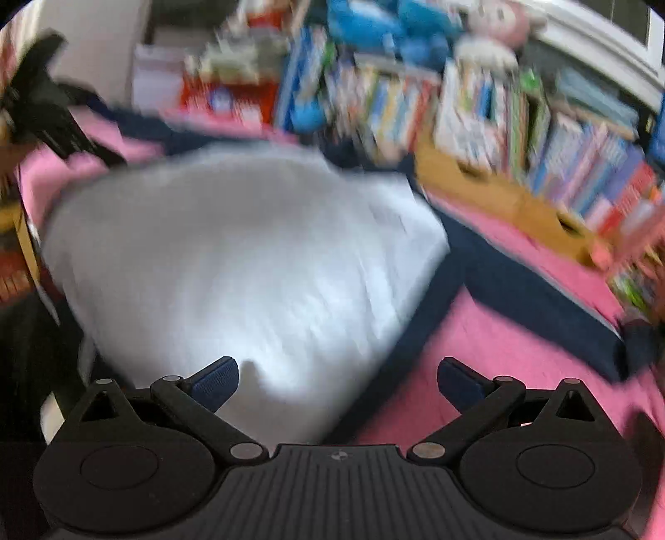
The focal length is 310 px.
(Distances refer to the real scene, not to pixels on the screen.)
Input: What is the Euclidean distance between the point at (x=569, y=144) and the point at (x=569, y=133)? Round it.
Output: 0.02 m
Input: Is the point at (x=425, y=291) nearer the camera than the point at (x=569, y=144) is? Return a boolean.
Output: true
Input: How far does the camera sit from the point at (x=569, y=133)? Round it.
Output: 0.42 m
Input: Which of these two is further from the camera: the point at (x=225, y=285), the point at (x=535, y=317)?
Output: the point at (x=535, y=317)
Input: Find the distance between the point at (x=260, y=261) and the camera. Round it.
Output: 0.25 m
Input: Judge whether the point at (x=480, y=317) lies more than 0.64 m away from the camera. Return a boolean.
Output: false
